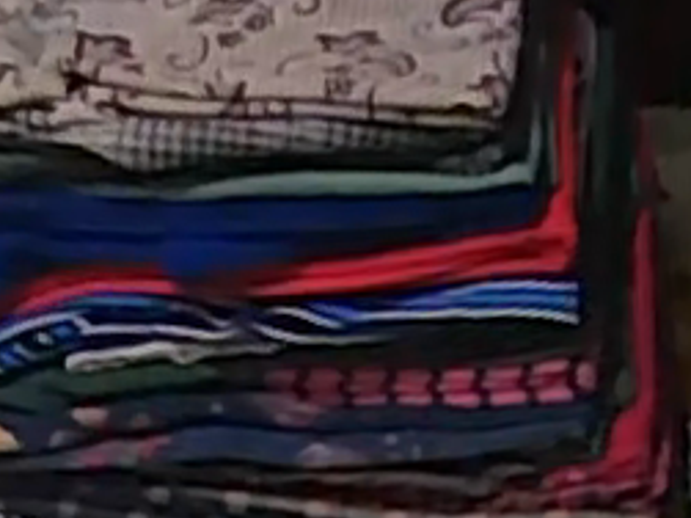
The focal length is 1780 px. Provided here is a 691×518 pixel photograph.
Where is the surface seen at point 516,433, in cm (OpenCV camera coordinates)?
(6.1, 6.3, 65.1)

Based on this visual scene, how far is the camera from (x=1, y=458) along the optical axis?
2.172 feet

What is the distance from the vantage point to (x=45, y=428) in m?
0.66

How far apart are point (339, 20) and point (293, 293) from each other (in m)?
0.10

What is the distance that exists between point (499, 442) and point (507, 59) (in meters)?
0.14

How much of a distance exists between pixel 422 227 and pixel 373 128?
4.3cm

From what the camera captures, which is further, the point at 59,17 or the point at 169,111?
the point at 59,17

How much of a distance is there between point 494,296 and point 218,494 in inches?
5.00

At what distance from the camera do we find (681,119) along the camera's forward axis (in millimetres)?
1486

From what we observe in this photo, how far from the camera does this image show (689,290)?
4.706 ft

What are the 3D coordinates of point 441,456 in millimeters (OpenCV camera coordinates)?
(35, 72, 655)

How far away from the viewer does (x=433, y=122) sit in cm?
60.3

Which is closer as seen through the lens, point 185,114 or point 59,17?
point 185,114

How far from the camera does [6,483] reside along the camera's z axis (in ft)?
2.18

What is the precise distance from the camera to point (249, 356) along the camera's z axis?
654 mm

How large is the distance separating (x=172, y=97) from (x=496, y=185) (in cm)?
11.5

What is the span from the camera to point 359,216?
0.62m

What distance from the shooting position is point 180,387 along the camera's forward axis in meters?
0.66

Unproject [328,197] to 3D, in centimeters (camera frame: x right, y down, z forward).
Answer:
(-0.6, -2.1, 61.9)

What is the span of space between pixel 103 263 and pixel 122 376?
4.4cm
